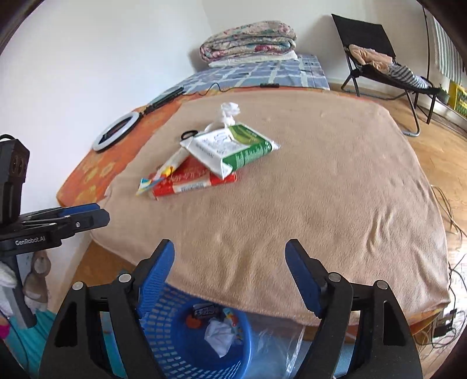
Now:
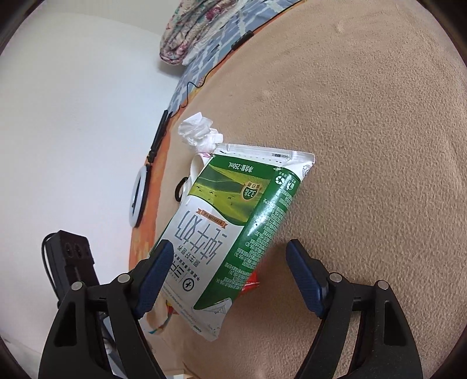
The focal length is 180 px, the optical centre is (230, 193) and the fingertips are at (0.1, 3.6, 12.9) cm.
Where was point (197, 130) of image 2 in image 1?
[231, 110]
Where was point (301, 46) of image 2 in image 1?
[299, 111]
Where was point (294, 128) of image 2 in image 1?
[274, 136]
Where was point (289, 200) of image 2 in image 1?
[265, 152]
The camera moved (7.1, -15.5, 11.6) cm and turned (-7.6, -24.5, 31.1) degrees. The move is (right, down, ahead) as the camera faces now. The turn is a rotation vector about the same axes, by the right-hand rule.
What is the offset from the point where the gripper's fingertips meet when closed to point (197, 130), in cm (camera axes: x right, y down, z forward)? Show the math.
In image 1: (231, 110)
Lens distortion: too large to triangulate
Estimated depth ≈ 19.2 cm
Right of the camera ≈ -3.7 cm
Down from the camera ≈ -7.1 cm
From the fingertips = (right, down, depth) − fingertips = (-3.7, -7.1, 19.2) − (0.1, 3.6, 12.9) = (-3.8, -10.7, 6.3) cm
Between the fingers? no
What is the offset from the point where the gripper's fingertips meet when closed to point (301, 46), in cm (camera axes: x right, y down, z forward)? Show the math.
In image 1: (299, 111)
Lens distortion: too large to triangulate
Estimated depth ≈ 14.9 cm
Right of the camera ≈ 8.6 cm
Down from the camera ≈ -17.7 cm
From the fingertips = (right, down, depth) − fingertips = (8.6, -17.7, 14.9) − (0.1, 3.6, 12.9) = (8.5, -21.3, 2.0) cm
Between the fingers? no
